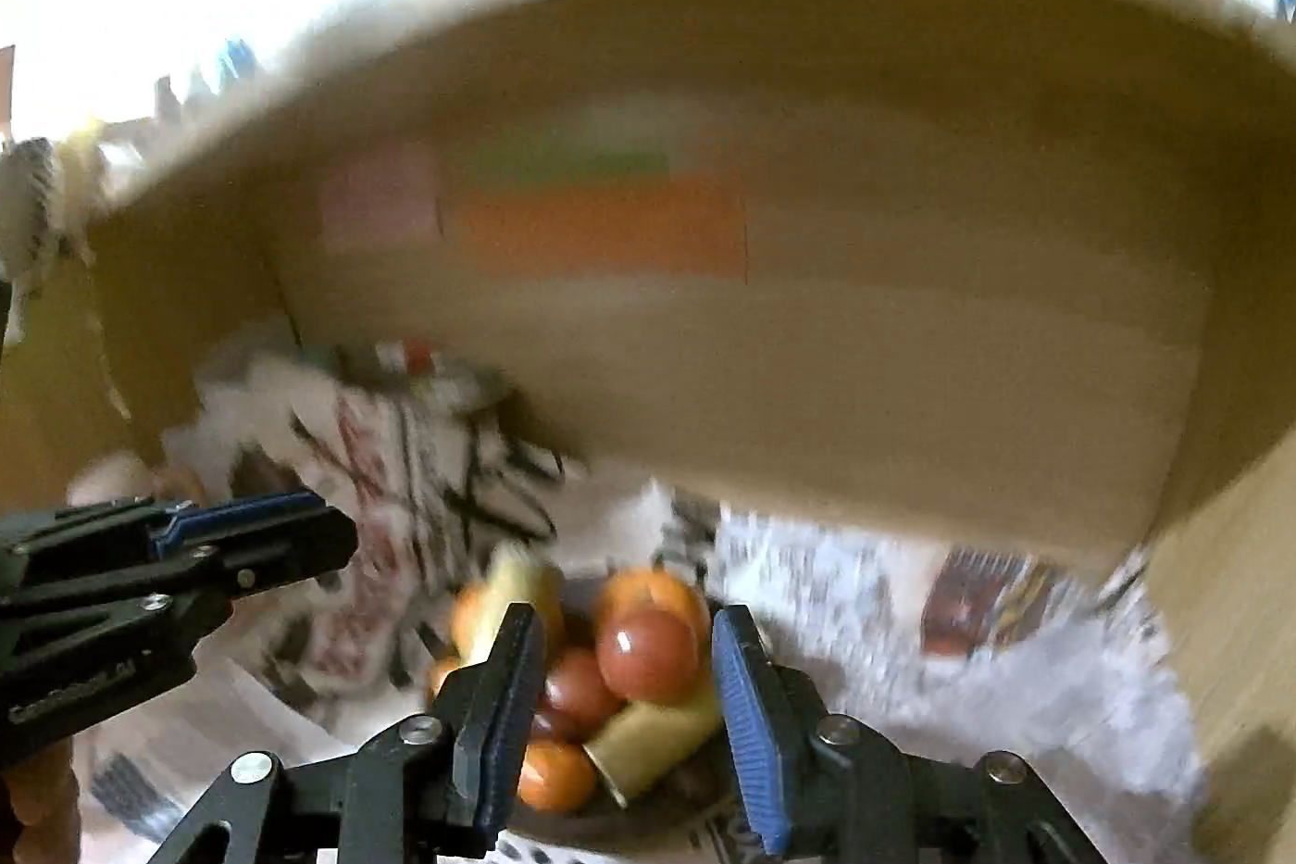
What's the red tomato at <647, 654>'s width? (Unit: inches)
Probably around 1.8 inches.
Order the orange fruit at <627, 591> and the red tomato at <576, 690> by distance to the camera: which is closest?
the red tomato
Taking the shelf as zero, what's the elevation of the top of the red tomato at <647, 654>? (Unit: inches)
Its top is 3.3 inches up.
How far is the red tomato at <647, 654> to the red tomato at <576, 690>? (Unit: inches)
About 1.8 inches apart.
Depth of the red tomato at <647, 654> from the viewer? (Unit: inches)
Somewhere near 9.6 inches.
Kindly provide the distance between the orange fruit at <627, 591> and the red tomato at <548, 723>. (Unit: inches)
I'd say 3.4 inches.
